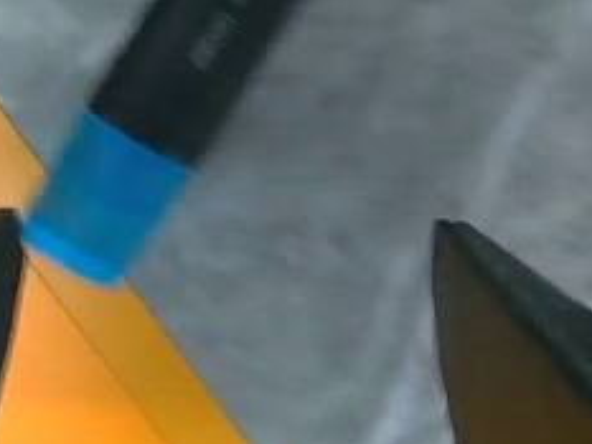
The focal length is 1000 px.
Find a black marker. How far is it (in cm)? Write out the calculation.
Pixel: (174, 87)
Edges: (143, 20), (245, 83)
Size in pixels = sqrt((245 - 143)^2 + (83 - 20)^2) = 120 px
Real size: about 2.5 cm
Distance = focal length * real size / size in pixels = 1000 * 2.5 / 120 = 20.8 cm
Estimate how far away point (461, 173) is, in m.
0.236
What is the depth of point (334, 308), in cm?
24.0
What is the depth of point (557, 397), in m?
0.085
